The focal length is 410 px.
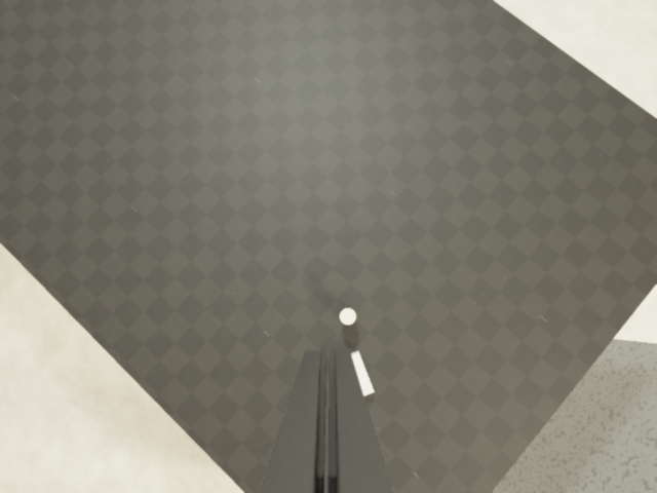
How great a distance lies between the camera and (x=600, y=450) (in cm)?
74.2

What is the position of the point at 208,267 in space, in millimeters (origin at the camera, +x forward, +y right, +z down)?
(411, -121, 21)

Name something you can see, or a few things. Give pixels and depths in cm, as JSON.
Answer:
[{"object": "cap", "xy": [347, 316], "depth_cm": 36.7}]

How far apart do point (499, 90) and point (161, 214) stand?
377 mm

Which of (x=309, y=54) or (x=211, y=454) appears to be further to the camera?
(x=309, y=54)

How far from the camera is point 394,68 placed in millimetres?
437

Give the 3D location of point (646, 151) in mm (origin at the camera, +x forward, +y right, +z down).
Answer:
(413, 323, -96)

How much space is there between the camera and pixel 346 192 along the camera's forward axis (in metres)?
0.42

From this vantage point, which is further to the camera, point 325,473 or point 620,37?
point 620,37

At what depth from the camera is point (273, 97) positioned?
1.434 feet

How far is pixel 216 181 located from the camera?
16.74 inches

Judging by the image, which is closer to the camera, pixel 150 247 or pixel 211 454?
pixel 211 454

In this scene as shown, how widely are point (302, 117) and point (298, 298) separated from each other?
0.19 m

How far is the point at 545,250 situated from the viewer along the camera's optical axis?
0.40 meters

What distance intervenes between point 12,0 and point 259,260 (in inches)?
16.59

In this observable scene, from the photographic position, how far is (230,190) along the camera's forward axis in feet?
1.39

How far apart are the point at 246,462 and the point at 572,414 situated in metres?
0.80

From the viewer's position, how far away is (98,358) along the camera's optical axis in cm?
116.5
